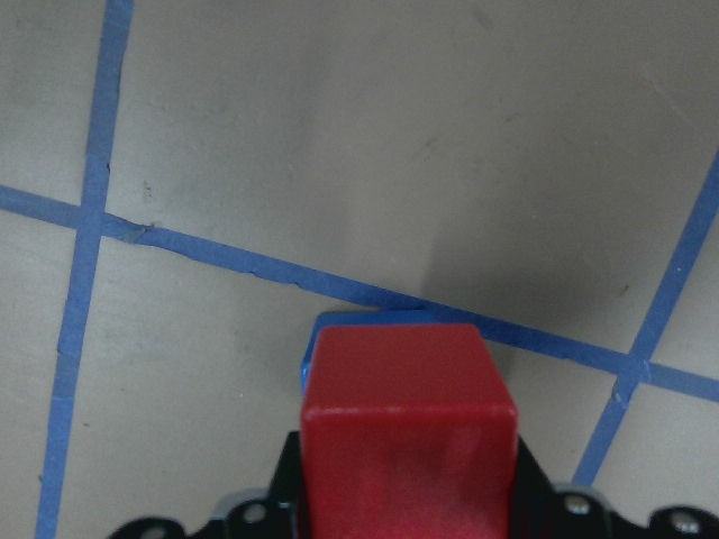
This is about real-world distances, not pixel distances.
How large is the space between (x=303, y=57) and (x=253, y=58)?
0.019 meters

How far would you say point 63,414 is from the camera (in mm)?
233

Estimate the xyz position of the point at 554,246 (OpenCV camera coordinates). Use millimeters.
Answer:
(77, -10, 209)

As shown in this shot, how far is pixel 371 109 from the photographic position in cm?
19.6

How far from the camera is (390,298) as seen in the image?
0.705 ft

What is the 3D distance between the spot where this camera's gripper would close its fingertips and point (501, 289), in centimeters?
8.6

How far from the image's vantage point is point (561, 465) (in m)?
0.235

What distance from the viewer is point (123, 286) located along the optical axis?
8.53 inches

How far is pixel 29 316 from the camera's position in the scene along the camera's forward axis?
8.70 inches

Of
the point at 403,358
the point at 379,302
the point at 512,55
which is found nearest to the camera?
the point at 403,358

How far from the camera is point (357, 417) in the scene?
0.128 metres

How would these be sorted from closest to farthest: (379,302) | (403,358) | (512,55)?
(403,358) → (512,55) → (379,302)

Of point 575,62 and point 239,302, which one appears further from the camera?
point 239,302

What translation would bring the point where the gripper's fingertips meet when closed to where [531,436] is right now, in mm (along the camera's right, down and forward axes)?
(64, 16, 71)

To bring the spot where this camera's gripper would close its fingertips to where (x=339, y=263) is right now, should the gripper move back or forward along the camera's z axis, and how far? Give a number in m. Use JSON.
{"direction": "forward", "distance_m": 0.052}

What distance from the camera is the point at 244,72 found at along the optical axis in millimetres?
194

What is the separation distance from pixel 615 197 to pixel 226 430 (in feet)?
0.626

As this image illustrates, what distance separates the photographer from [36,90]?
0.197 metres

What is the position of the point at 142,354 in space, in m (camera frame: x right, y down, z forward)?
(-0.094, 0.036, 0.225)

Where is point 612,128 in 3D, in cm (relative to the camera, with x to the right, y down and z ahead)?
(9.5, -5.4, 19.6)

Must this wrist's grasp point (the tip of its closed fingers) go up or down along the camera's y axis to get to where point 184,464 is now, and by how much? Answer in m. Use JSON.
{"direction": "down", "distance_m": 0.031}

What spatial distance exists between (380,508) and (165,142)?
0.152 metres

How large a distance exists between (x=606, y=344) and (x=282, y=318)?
137 mm

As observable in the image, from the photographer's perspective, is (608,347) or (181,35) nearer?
(181,35)

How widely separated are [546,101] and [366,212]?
7.9cm

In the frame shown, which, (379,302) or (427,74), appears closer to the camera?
(427,74)

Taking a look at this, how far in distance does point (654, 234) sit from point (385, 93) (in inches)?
4.71
